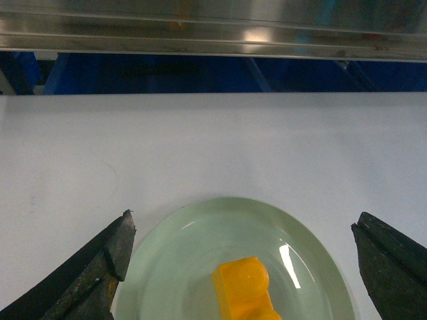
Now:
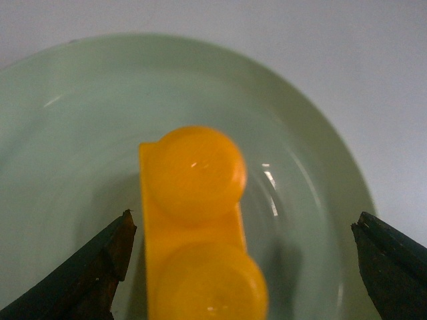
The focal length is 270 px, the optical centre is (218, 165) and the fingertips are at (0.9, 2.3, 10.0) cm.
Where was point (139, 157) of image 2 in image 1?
[220, 271]
